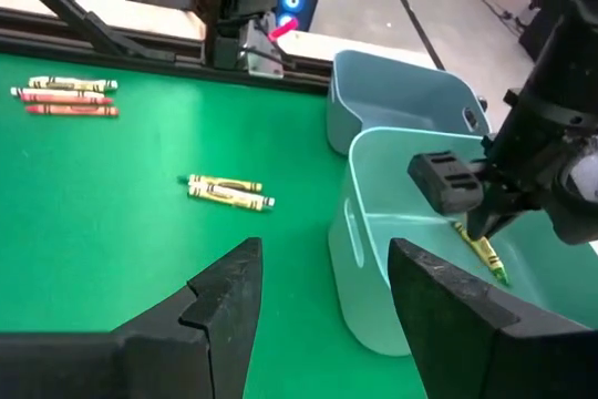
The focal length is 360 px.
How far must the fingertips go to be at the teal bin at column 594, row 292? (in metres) 0.375
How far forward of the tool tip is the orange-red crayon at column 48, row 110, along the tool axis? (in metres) 0.314
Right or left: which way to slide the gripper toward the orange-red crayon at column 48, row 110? left
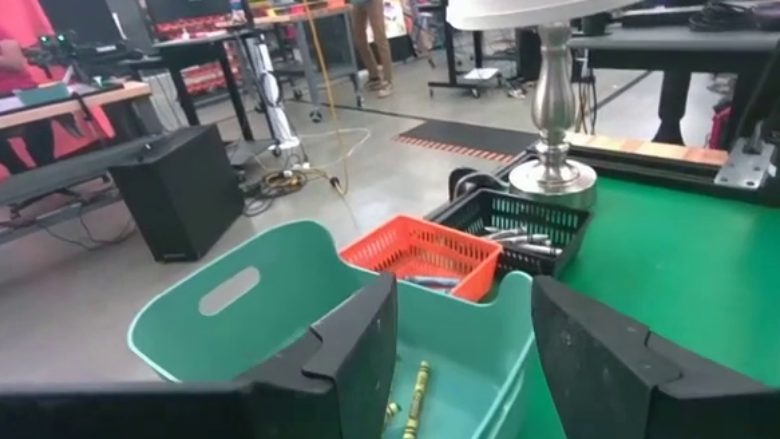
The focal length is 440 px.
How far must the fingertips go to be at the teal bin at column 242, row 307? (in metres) 0.342
